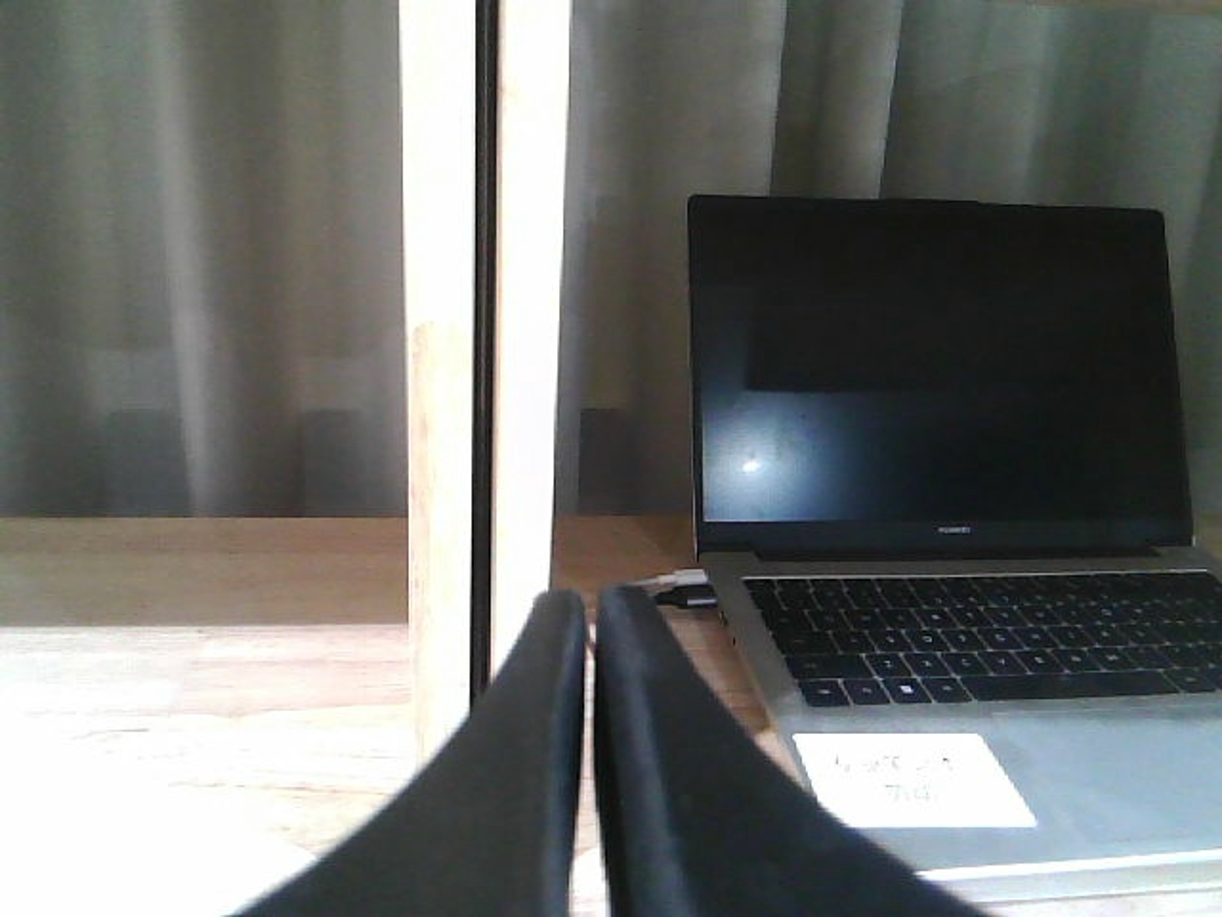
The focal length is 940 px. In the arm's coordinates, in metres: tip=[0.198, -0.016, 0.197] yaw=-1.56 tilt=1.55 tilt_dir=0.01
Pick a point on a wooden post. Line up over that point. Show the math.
Wooden post: at (442, 421)
Where the gripper would land: (588, 650)
Gap right in the picture ≈ -0.036 m
Gap up in the picture ≈ 0.139 m
Picture right, in the arm's axes = (cos(yaw), sin(yaw)) = (cos(-1.56), sin(-1.56)) = (0.011, -1.000)
Picture up, in the arm's axes = (-sin(yaw), cos(yaw)) = (1.000, 0.011)
Move = gap right × picture right + gap up × picture up = -0.036 × (0.011, -1.000) + 0.139 × (1.000, 0.011) = (0.139, 0.038) m
Target = tip + move = (0.198, -0.016) + (0.139, 0.038) = (0.337, 0.022) m
Distance to move = √(0.139² + 0.038²) = 0.144 m
Already lined up (within 0.02 m)? 0.144 ≥ 0.02, so no
